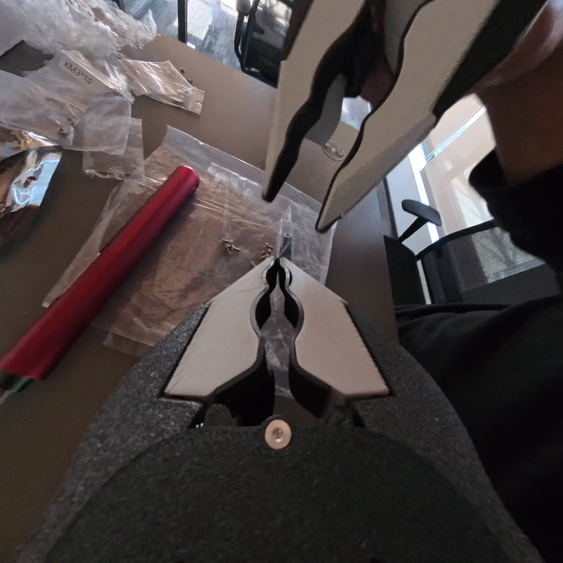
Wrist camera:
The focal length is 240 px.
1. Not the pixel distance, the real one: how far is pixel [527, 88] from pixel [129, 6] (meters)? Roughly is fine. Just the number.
3.09
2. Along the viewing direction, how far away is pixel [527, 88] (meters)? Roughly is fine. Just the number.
0.15
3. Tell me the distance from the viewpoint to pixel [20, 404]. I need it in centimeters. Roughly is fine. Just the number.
11
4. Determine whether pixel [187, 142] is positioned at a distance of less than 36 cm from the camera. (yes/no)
yes
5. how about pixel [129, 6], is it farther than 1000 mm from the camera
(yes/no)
yes
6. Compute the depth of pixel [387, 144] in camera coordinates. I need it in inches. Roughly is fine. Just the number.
4
